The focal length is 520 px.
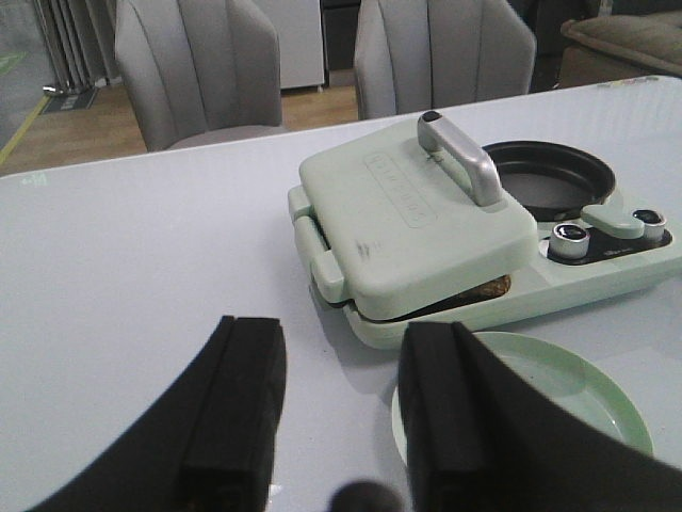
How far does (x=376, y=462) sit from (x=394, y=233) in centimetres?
18.6

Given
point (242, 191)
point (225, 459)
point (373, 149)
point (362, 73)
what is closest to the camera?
point (225, 459)

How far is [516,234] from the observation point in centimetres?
42.7

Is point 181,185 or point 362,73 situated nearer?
point 181,185

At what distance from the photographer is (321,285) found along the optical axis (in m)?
0.455

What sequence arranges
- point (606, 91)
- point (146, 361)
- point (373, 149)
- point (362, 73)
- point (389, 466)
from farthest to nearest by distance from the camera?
point (362, 73) → point (606, 91) → point (373, 149) → point (146, 361) → point (389, 466)

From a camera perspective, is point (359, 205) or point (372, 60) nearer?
point (359, 205)

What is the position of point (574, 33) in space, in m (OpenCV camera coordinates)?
(0.791, -0.673, 1.789)

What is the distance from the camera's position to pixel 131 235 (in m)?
0.682

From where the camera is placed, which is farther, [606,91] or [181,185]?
[606,91]

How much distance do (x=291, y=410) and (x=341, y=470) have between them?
69 millimetres

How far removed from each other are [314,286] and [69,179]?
538 mm

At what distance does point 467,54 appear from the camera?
1416 millimetres

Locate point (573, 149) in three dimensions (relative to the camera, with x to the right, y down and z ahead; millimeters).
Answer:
(281, -100, 637)

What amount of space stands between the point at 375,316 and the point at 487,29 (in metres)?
1.181

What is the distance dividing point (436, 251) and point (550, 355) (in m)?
0.136

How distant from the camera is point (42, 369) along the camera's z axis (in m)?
0.493

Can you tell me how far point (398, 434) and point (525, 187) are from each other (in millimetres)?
355

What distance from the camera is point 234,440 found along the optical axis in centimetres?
7.6

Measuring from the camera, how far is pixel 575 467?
0.213ft

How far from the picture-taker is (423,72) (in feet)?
4.722

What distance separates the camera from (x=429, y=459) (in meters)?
0.079

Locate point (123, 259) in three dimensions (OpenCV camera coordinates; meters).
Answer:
(-0.265, 0.033, 0.637)
